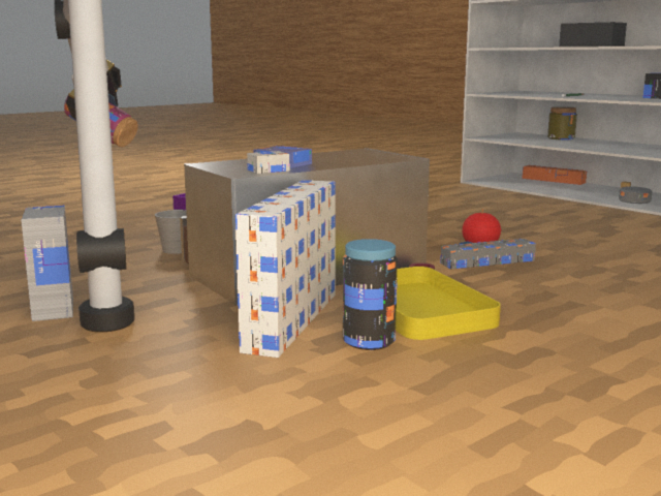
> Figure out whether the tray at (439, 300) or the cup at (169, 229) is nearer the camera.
the tray
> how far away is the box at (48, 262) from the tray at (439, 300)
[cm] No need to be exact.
66 centimetres
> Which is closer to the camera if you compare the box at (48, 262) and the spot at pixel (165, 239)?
the box at (48, 262)
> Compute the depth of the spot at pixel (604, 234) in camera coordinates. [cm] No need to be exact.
180 centimetres
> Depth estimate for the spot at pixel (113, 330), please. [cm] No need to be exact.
116 centimetres
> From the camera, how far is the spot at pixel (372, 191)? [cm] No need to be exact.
140 centimetres
